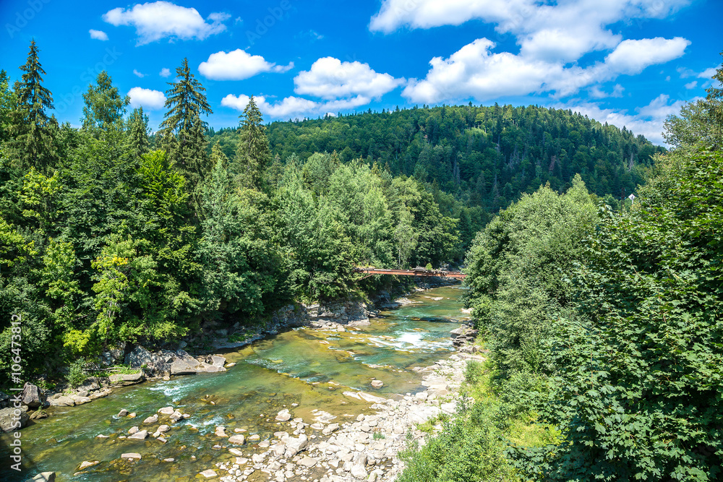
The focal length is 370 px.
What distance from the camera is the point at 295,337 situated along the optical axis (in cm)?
3338

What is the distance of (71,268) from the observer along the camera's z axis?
2231 centimetres

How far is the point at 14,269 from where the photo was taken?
20000 mm

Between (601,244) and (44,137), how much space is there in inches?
1390

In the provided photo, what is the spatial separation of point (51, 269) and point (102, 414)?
9.16 metres

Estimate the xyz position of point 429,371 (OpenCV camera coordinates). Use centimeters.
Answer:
(474, 904, 2538)

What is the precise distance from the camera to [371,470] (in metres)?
14.2

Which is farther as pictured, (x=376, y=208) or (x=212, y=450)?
(x=376, y=208)

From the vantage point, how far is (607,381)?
771 cm

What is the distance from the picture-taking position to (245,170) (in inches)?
1785

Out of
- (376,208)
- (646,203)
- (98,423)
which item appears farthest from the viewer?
(376,208)

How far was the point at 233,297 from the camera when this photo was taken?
1283 inches

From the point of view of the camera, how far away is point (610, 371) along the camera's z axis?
7.72m

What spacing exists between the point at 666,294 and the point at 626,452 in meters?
3.39

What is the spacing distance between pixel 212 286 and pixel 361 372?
13305 mm

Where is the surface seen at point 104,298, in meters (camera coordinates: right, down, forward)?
(-15.82, 3.56, 22.50)

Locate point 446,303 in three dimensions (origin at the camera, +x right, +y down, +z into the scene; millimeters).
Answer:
(11818, 8750, 50844)

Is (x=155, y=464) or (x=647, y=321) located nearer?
(x=647, y=321)

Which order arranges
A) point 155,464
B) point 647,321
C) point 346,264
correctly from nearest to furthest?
point 647,321, point 155,464, point 346,264

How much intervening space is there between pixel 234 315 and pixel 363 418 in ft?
65.1

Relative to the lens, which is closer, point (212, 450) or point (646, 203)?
point (646, 203)

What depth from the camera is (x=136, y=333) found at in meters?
23.4

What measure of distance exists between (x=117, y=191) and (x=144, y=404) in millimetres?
14486
